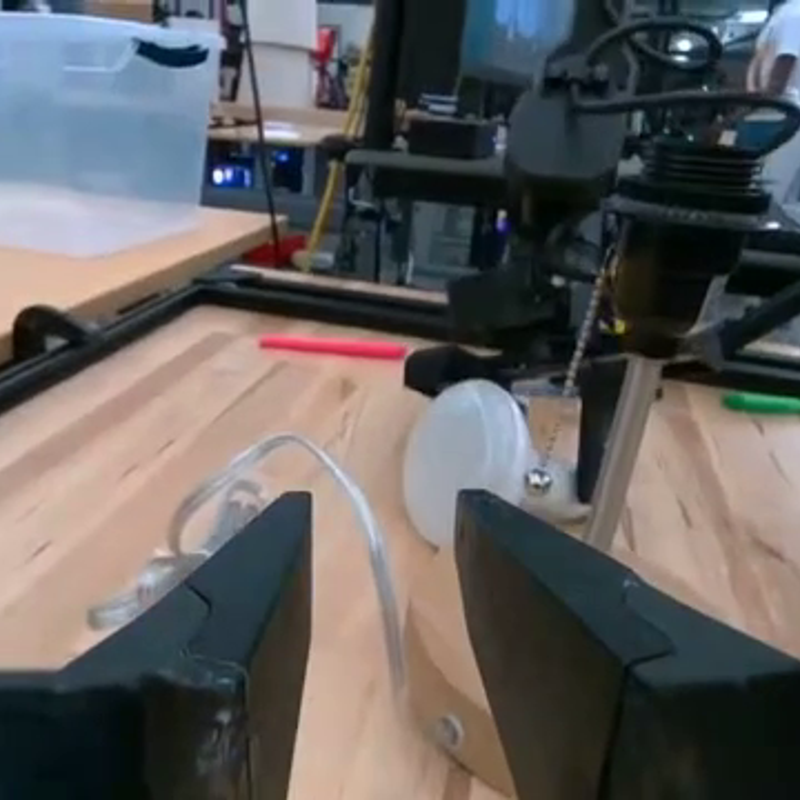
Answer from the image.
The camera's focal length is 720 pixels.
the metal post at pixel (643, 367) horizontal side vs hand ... right
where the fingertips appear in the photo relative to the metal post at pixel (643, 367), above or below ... below
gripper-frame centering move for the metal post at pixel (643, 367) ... right: 4.3 in, down: 0.9 in
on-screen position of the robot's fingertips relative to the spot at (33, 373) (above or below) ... below
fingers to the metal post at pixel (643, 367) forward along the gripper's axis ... 6.3 in
